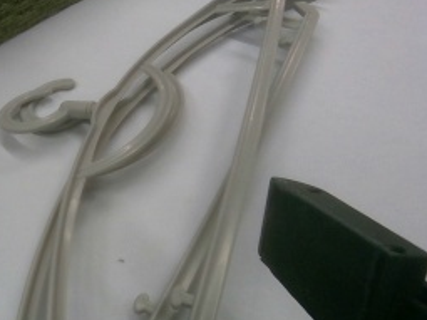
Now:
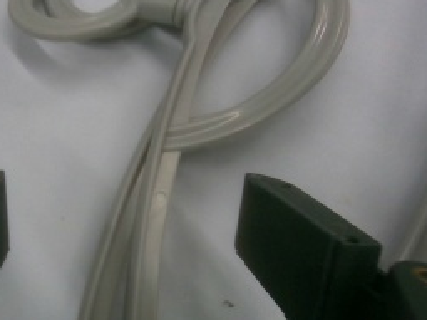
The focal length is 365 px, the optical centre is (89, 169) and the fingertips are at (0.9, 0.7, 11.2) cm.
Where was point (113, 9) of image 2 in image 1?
[55, 113]
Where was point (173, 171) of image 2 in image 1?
[82, 186]
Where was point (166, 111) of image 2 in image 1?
[78, 157]
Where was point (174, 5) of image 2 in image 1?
[86, 108]
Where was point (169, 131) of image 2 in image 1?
[80, 169]
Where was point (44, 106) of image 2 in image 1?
[17, 171]
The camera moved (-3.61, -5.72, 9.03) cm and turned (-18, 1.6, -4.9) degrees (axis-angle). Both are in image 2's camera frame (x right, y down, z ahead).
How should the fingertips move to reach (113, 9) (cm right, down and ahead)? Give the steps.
In image 1: (55, 113)
Lens distortion: small
Corrected for the turn = (55, 113) rotated by (18, -1.6, 4.9) degrees = (51, -19)
Parallax in x = 51 − 113 = -62 px
Pixels from centre = 51 − 89 = -38 px
Depth = (focal length × move right − pixels from centre × move ahead) / parallax = (365 × (-3.61) − (-38) × 9.03) / (-62) = (-1317.65 − (-343.14)) / (-62) = -974.51 / (-62) = 15.7 cm
Right of the camera = (x − centre x) × depth / focal length = (113 − 89) × 15.7 / 365 = 1.0 cm
Down from the camera = (y − centre y) × depth / focal length = (9 − 169) × 15.7 / 365 = -6.9 cm
Offset = (right, down, depth) − fingertips = (1.0, -6.9, 15.7) − (0.9, 0.7, 11.2) = (0.1, -7.6, 4.5) cm
Would the fingertips close on that exact spot? no
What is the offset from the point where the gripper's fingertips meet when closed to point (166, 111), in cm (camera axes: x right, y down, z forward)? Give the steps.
In image 1: (78, 157)
Lens distortion: small
Corrected for the turn = (78, 157) rotated by (18, -1.6, 4.9) degrees = (73, 36)
Parallax in x = 73 − 166 = -93 px
Pixels from centre = 73 − 89 = -16 px
Depth = (focal length × move right − pixels from centre × move ahead) / parallax = (365 × (-3.61) − (-16) × 9.03) / (-93) = (-1317.65 − (-144.48)) / (-93) = -1173.17 / (-93) = 12.6 cm
Right of the camera = (x − centre x) × depth / focal length = (166 − 89) × 12.6 / 365 = 2.7 cm
Down from the camera = (y − centre y) × depth / focal length = (111 − 169) × 12.6 / 365 = -2.0 cm
Offset = (right, down, depth) − fingertips = (2.7, -2.0, 12.6) − (0.9, 0.7, 11.2) = (1.8, -2.7, 1.4) cm
Would the fingertips close on that exact spot? no
